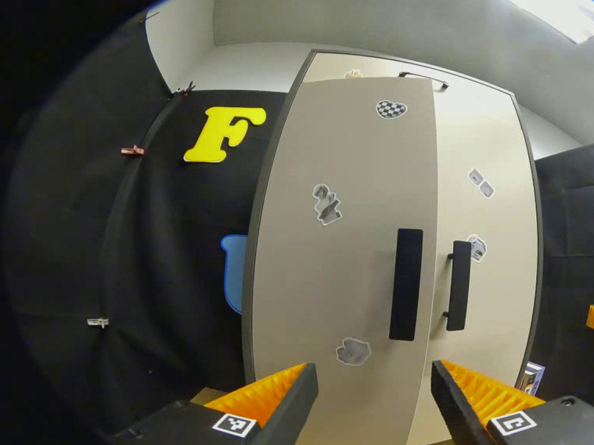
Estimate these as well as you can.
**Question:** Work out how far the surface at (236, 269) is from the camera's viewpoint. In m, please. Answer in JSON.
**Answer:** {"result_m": 0.945}

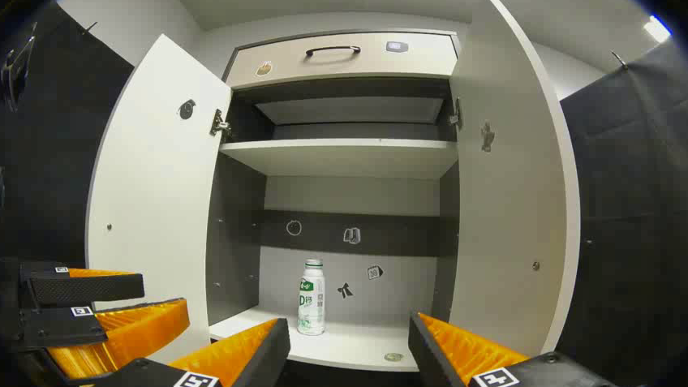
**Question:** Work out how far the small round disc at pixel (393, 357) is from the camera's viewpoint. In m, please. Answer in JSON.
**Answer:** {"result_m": 0.396}

